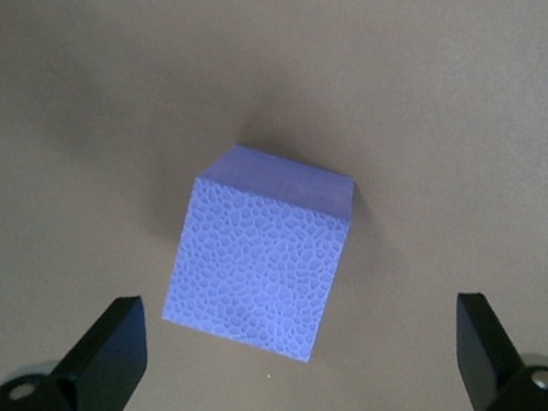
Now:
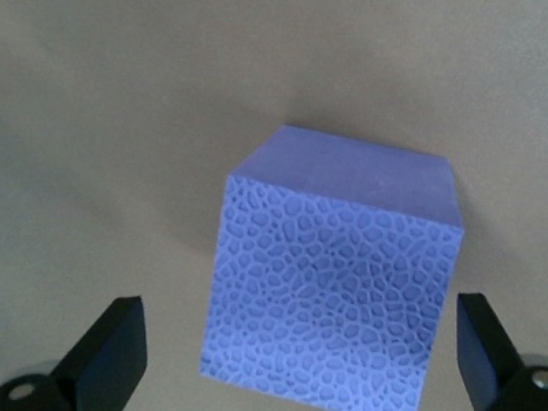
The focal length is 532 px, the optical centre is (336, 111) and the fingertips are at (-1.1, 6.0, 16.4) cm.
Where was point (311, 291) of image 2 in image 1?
[247, 260]
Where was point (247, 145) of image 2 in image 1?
[206, 158]
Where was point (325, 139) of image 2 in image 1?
[265, 157]
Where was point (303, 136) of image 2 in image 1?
[249, 154]
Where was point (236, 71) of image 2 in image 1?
[202, 103]
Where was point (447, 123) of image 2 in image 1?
[354, 152]
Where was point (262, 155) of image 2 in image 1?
[219, 165]
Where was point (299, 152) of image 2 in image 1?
[246, 165]
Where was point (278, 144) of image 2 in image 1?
[231, 158]
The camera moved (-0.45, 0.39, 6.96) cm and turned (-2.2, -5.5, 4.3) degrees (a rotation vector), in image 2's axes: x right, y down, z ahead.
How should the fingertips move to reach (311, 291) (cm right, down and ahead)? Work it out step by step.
Same point in image 1: (247, 260)
Lens distortion: small
Without the rotation = (247, 260) rotated by (2.2, 5.5, -4.3) degrees = (310, 241)
Parallax in y = 241 - 291 = -50 px
Pixels from centre = 241 - 111 = 130 px
Depth = (focal length × move down - pixels from centre × move ahead) / parallax = (532 × 0.39 - 130 × 6.96) / (-50) = (207.48 - 904.8) / (-50) = -697.32 / (-50) = 13.9 cm
Right of the camera = (x - centre x) × depth / focal length = (311 - 336) × 13.9 / 532 = -0.7 cm
Down from the camera = (y - centre y) × depth / focal length = (291 - 111) × 13.9 / 532 = 4.7 cm
Offset = (right, down, depth) - fingertips = (-0.7, 4.7, 13.9) - (-1.1, 6.0, 16.4) = (0.4, -1.3, -2.5) cm
If I closed now, would that point be between the fingertips? maybe
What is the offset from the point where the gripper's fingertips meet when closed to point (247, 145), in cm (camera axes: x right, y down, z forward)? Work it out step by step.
Same point in image 1: (206, 158)
Lens distortion: small
Without the rotation = (206, 158) rotated by (2.2, 5.5, -4.3) degrees = (262, 144)
Parallax in x = 262 - 247 = 15 px
Pixels from centre = 262 - 336 = -74 px
Depth = (focal length × move right - pixels from centre × move ahead) / parallax = (532 × (-0.45) - (-74) × 6.96) / 15 = (-239.4 - (-515.04)) / 15 = 275.64 / 15 = 18.4 cm
Right of the camera = (x - centre x) × depth / focal length = (247 - 336) × 18.4 / 532 = -3.1 cm
Down from the camera = (y - centre y) × depth / focal length = (145 - 111) × 18.4 / 532 = 1.2 cm
Offset = (right, down, depth) - fingertips = (-3.1, 1.2, 18.4) - (-1.1, 6.0, 16.4) = (-2.0, -4.8, 2.0) cm
If I closed now, would that point be between the fingertips? no
